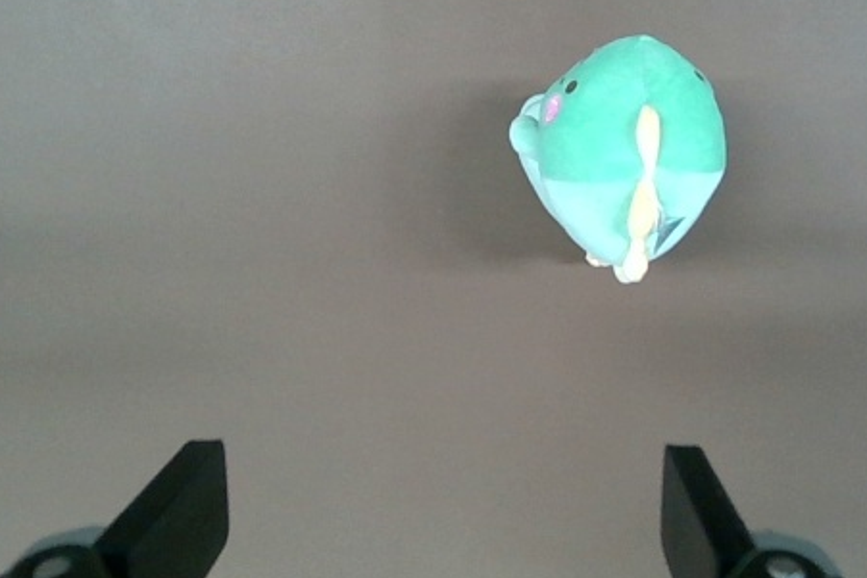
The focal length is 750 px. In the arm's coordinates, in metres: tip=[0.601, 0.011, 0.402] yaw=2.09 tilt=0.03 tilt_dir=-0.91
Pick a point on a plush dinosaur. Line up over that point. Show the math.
Plush dinosaur: pixel (621, 143)
Spot straight below the gripper: (495, 208)
Gap right in the image ≈ 0.069 m
Gap up in the image ≈ 0.058 m
Image right, in the arm's axes = (cos(yaw), sin(yaw)) = (cos(2.09), sin(2.09)) = (-0.496, 0.868)
Image up, in the arm's axes = (-sin(yaw), cos(yaw)) = (-0.868, -0.496)
Move = gap right × image right + gap up × image up = 0.069 × (-0.496, 0.868) + 0.058 × (-0.868, -0.496) = (-0.085, 0.031) m
Goal = tip + move = (0.601, 0.011) + (-0.085, 0.031) = (0.516, 0.042) m
Length of the move = √((-0.085)² + 0.031²) = 0.090 m
Lined up to begin with (within 0.02 m)? 0.090 ≥ 0.02, so no
